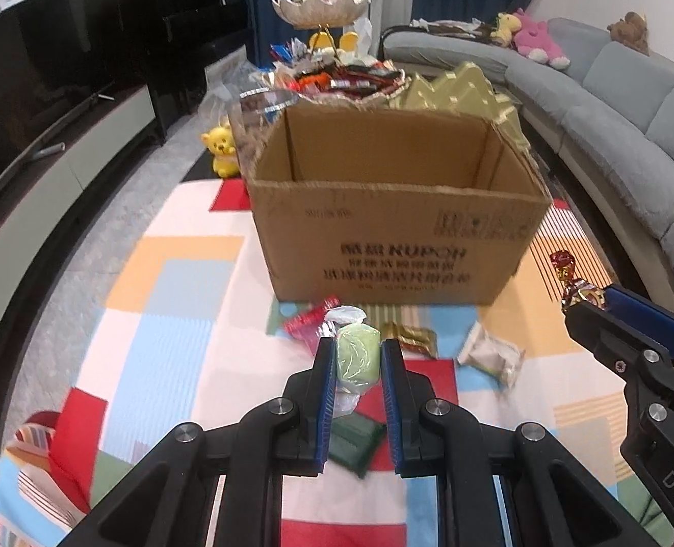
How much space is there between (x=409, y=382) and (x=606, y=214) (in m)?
1.21

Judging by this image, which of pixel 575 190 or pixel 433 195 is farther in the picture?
pixel 575 190

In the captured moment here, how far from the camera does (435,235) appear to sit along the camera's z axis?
0.761 feet

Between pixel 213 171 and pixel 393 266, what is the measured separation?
0.40m

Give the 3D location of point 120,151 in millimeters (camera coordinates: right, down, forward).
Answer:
(-1057, -578, 1160)

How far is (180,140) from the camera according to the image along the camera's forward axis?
153.9cm

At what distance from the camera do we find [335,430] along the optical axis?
0.768 feet

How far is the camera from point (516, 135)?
357 mm

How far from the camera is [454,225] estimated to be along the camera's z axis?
0.728ft

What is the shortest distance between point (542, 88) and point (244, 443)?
1.70 m

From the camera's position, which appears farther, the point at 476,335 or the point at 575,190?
the point at 575,190

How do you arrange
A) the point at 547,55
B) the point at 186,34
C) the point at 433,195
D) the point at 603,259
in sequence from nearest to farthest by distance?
1. the point at 433,195
2. the point at 603,259
3. the point at 186,34
4. the point at 547,55

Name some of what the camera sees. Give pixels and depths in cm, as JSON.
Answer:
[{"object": "colourful mat", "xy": [174, 289], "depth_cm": 34.3}, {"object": "white packet", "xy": [492, 358], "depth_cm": 25.2}, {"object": "gold bar", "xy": [411, 337], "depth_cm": 28.5}, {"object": "open cardboard box", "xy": [393, 238], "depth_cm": 23.9}, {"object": "pale green wrapped candy", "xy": [358, 360], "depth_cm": 11.9}]

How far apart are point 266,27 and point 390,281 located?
2650 millimetres

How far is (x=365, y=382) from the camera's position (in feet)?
0.39

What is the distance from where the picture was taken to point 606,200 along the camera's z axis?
78.5cm

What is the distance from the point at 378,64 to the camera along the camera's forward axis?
0.55 metres

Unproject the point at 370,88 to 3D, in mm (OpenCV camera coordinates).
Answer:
(52, -309, 457)
